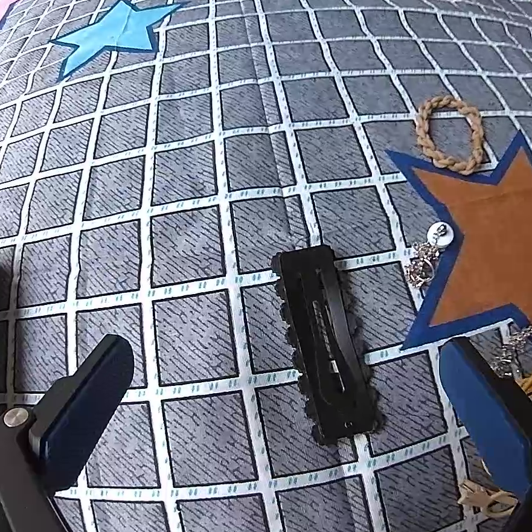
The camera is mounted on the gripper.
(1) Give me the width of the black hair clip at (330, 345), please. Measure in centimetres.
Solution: 2.4 cm wide.
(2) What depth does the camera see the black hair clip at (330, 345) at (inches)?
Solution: Its depth is about 5.6 in.
